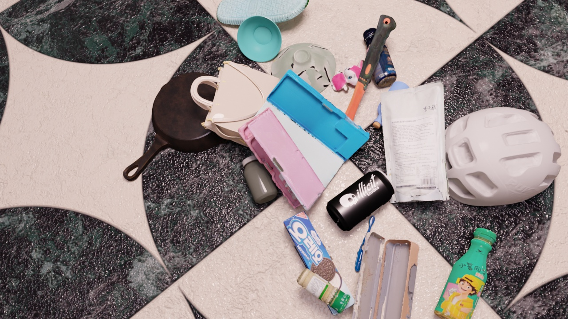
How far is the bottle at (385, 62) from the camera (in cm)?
105.8
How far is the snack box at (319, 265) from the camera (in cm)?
89.3
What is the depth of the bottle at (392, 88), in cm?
101.2
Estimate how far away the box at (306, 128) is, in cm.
96.2
